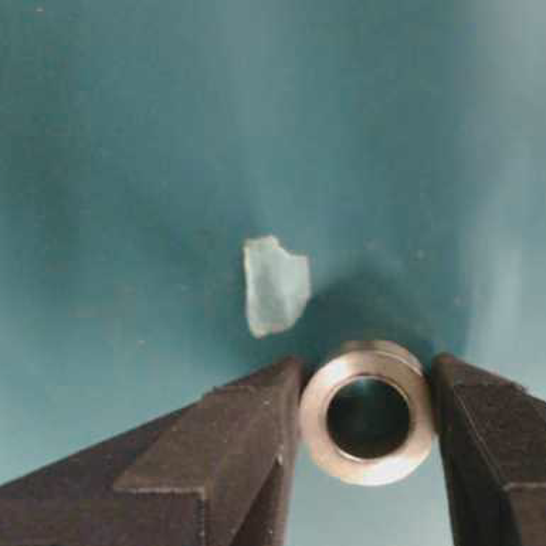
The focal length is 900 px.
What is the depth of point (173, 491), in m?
0.099
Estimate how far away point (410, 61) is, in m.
0.174
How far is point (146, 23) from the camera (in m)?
0.170
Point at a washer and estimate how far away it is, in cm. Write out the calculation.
Pixel: (368, 411)
Endpoints: (356, 342), (375, 486)
Size in pixels = sqrt((375 - 356)**2 + (486 - 342)**2) = 145 px
True size ~ 2.8 cm
Depth = focal length * true size / size in pixels = 900 * 2.8 / 145 = 17.4 cm
